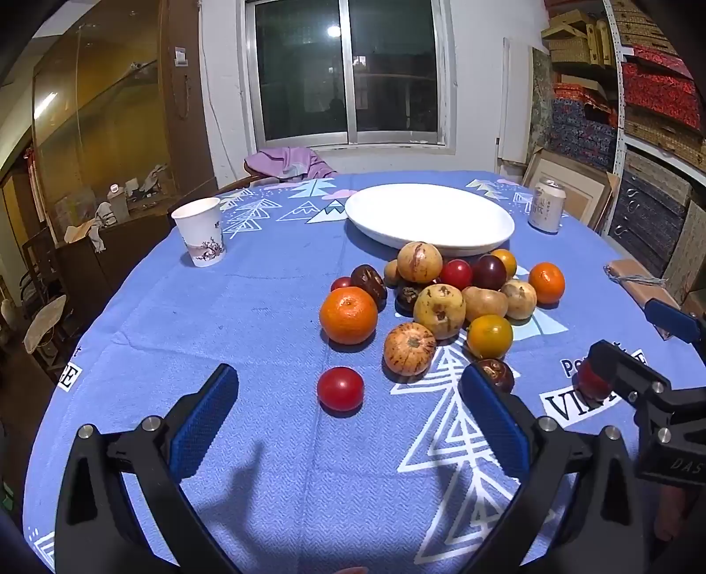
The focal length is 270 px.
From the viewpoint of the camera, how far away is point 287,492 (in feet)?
0.414

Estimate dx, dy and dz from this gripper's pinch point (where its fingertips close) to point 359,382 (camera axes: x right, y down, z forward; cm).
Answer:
(0.7, 2.4, 3.9)

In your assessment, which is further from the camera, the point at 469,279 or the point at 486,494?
the point at 469,279

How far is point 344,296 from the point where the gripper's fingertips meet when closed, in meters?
0.088

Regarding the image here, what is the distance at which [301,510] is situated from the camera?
0.116 meters

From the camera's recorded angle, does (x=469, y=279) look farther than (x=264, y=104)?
No

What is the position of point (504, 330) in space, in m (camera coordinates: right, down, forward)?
(0.119, 0.031, 0.181)

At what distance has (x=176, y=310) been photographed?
0.268 m

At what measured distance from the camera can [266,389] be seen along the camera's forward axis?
0.190 m

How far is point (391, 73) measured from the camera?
117.3cm

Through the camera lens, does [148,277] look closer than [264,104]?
Yes

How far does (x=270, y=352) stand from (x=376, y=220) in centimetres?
27.0

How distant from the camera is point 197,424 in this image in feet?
0.227

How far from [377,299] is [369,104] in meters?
1.503

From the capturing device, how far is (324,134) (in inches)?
55.04

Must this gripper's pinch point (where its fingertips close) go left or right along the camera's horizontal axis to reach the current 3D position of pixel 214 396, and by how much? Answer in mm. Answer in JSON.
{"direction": "left", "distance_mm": 48}

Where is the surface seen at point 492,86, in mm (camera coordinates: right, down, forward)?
(828, -1178, 1067)

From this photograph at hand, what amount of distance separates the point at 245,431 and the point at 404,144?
62.70 inches

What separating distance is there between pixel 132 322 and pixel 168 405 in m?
0.149

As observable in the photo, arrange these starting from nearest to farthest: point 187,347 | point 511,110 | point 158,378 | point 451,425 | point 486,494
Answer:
point 486,494 → point 451,425 → point 158,378 → point 187,347 → point 511,110

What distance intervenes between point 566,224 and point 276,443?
1.981ft

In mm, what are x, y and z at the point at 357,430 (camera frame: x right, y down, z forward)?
(6, 92, 162)

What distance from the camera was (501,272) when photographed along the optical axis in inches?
9.45

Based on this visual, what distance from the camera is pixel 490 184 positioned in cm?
58.6

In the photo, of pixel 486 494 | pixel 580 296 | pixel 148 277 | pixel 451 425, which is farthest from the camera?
pixel 148 277

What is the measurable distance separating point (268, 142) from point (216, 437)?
5.399 ft

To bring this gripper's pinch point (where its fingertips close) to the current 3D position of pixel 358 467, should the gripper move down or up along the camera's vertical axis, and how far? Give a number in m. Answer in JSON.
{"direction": "down", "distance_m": 0.073}
